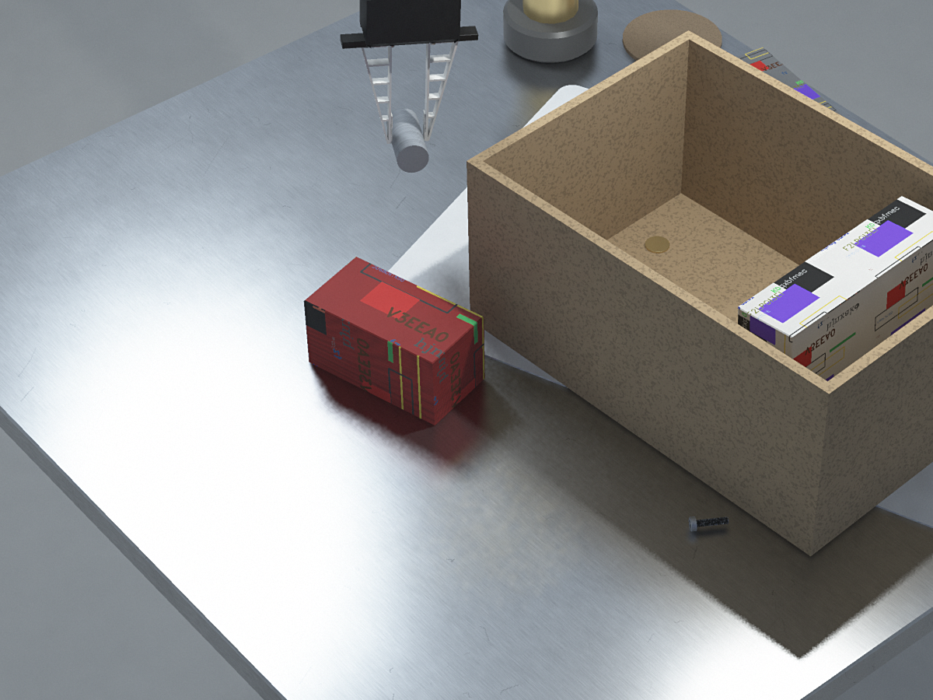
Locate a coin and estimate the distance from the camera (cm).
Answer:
(657, 244), 211.3 cm

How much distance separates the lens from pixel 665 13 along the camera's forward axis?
2.380 m

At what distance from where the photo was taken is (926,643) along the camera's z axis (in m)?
2.658

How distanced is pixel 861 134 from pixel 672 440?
0.294 m

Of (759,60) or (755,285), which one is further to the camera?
(759,60)

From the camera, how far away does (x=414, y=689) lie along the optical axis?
5.756 feet

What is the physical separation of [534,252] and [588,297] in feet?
0.204

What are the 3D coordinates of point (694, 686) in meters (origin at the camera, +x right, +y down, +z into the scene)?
(0.166, 0.244, 1.752)

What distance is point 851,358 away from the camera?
186.3 cm

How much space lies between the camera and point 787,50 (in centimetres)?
349.2

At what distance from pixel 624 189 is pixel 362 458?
0.359 m

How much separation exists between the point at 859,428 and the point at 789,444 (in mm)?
53

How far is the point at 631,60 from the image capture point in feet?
7.642

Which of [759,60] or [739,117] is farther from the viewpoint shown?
[759,60]

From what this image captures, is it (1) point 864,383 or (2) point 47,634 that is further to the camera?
(2) point 47,634

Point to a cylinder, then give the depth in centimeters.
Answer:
[408,141], 202.5 centimeters

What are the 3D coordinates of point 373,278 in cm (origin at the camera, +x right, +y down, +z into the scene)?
(-7.7, -5.9, 199.0)

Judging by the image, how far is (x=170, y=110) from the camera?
7.491ft

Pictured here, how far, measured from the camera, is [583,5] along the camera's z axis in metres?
2.339
